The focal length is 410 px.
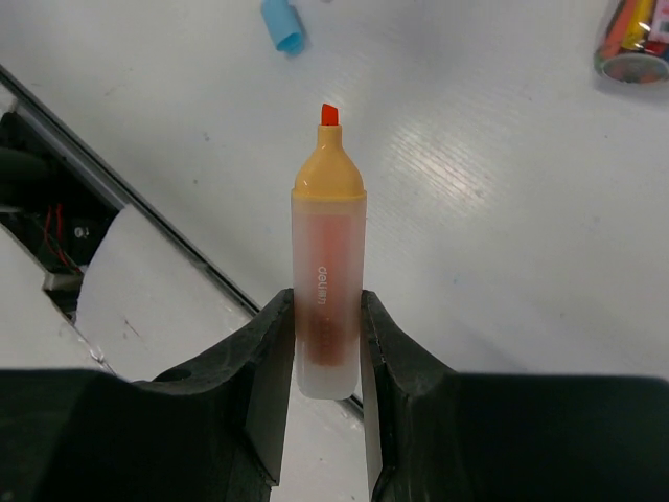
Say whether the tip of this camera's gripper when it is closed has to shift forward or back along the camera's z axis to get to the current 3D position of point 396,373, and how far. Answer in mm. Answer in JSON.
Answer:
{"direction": "back", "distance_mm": 73}

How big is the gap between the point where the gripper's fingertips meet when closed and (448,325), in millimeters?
157

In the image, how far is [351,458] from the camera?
11.84 inches

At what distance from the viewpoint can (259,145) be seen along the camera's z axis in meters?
0.338

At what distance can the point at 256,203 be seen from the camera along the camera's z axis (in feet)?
1.110

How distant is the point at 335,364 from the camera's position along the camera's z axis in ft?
0.472

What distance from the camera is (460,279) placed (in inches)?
10.98

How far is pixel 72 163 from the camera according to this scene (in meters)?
0.415

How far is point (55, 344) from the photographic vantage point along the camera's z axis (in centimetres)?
42.5

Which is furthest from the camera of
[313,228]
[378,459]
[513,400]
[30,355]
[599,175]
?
[30,355]

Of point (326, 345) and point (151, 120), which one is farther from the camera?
point (151, 120)

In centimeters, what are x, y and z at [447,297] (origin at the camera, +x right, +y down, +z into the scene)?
(7.2, 3.4, 28.2)

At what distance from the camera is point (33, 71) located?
0.442 meters

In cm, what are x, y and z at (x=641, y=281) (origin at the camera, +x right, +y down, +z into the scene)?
(17.7, 2.0, 24.1)

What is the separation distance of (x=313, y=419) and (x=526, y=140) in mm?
250

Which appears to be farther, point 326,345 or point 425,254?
point 425,254

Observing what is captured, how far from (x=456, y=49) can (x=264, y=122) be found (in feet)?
0.513

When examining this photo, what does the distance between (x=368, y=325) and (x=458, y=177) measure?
19.8cm

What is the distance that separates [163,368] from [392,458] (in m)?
0.358

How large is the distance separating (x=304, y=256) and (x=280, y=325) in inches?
1.07

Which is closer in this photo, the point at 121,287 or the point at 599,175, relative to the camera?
the point at 599,175

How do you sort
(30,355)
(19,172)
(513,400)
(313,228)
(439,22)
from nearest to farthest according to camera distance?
1. (513,400)
2. (313,228)
3. (439,22)
4. (19,172)
5. (30,355)

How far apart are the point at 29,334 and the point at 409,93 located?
0.461m

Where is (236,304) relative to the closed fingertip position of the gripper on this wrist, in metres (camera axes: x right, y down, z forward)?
(-0.083, 0.028, 0.191)

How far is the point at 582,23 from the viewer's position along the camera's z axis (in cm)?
25.4

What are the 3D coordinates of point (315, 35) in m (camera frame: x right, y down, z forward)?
(-0.022, -0.167, 0.321)

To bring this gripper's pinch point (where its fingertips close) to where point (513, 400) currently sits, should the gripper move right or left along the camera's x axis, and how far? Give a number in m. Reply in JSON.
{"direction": "right", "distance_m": 0.020}
